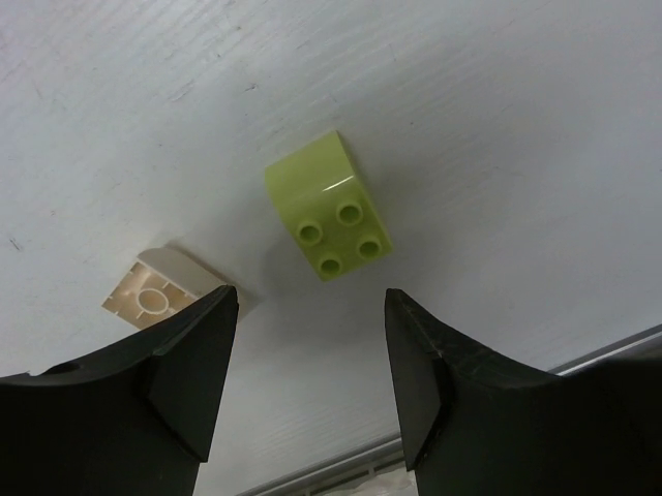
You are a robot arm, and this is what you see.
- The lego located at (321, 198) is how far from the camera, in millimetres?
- approximately 143 mm
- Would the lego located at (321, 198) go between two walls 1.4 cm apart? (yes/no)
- no
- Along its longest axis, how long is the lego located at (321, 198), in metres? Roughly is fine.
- approximately 0.05 m
